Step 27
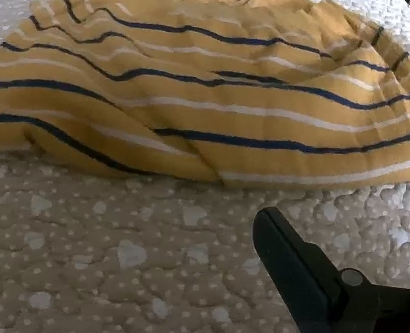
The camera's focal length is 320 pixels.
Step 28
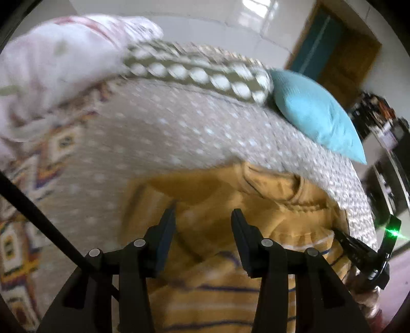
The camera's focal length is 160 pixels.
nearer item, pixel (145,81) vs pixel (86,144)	pixel (86,144)
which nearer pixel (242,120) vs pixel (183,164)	pixel (183,164)
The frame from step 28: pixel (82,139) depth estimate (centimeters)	21.8
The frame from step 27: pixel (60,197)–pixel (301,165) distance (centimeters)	15.5
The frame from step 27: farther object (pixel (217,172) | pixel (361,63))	pixel (361,63)
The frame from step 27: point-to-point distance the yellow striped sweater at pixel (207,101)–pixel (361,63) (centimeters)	15.8
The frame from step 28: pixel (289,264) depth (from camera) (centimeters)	6.4
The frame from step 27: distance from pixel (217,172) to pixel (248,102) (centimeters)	4.8
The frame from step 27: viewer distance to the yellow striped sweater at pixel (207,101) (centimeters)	19.7
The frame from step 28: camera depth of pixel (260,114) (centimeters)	39.9
